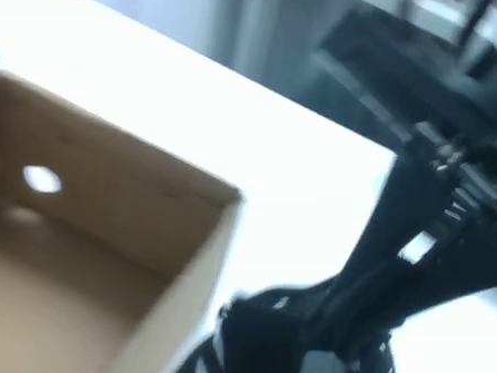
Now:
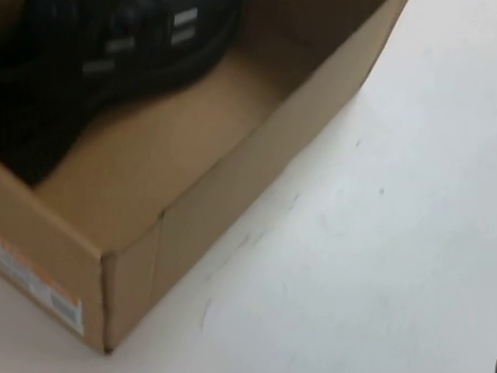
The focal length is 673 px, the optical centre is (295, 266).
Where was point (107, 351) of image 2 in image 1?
out of view
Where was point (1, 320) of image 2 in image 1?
out of view
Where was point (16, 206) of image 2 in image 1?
out of view
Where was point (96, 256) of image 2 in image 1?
out of view
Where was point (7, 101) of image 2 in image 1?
out of view
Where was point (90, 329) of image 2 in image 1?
out of view
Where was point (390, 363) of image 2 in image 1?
out of view
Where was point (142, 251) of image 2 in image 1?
out of view
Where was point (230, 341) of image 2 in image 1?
out of view
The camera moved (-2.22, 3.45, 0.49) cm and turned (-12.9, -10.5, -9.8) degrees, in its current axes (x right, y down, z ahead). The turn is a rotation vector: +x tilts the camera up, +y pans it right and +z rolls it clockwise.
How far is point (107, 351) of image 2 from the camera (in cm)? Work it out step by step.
In image 1: out of view, so can't triangulate
Depth by eye: about 41.4 cm
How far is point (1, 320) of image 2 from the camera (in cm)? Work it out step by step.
In image 1: out of view, so can't triangulate
Depth by eye: about 41.4 cm
